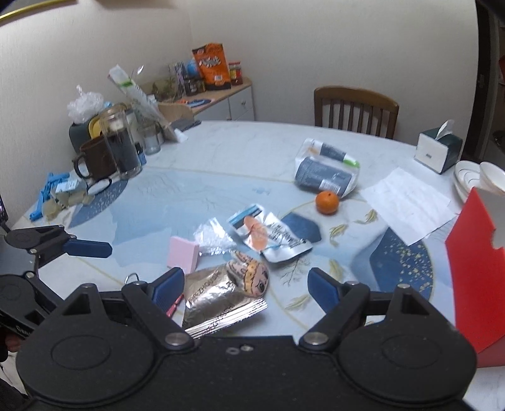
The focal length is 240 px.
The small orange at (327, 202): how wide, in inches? 1.5 inches
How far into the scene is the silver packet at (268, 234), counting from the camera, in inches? 12.4 inches
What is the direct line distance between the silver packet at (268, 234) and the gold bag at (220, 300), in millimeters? 121 millimeters
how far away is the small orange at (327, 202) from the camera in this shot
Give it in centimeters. 34.4 centimeters
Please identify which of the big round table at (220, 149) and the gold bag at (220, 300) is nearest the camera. the gold bag
